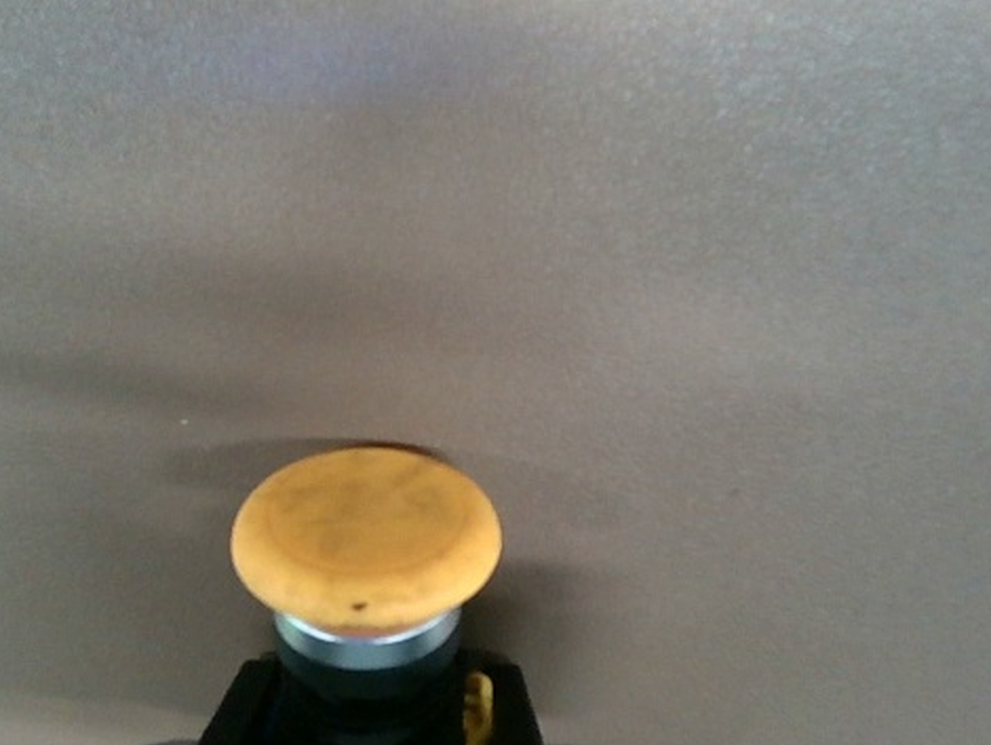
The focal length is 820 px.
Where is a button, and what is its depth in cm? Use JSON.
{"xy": [367, 532], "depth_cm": 11.3}
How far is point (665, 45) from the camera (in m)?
0.106
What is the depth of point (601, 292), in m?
0.121
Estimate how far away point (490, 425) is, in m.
0.131
